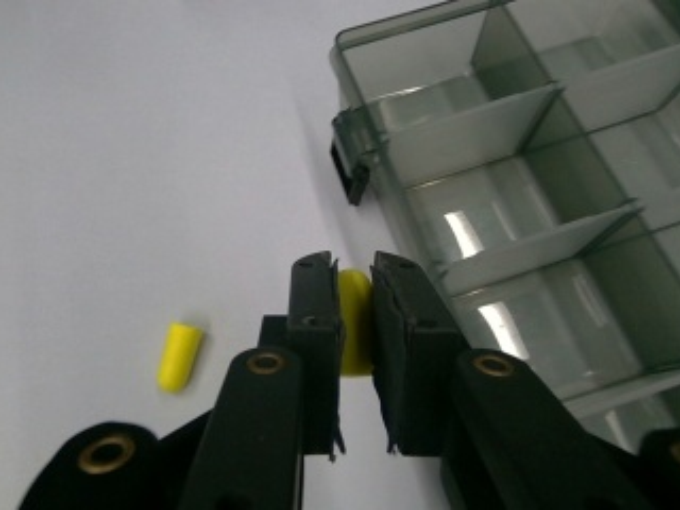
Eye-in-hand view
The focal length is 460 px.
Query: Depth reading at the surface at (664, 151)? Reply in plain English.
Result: It's about 19.8cm away.
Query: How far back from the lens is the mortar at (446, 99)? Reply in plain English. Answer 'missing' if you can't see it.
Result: missing
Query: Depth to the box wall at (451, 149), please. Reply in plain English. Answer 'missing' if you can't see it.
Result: 17.6cm, roughly.
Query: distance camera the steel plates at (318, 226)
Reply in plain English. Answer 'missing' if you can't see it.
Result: missing
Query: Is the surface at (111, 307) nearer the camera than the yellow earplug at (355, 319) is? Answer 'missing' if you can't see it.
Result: nope
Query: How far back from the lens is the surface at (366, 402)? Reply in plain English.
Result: About 16.5cm from the camera.
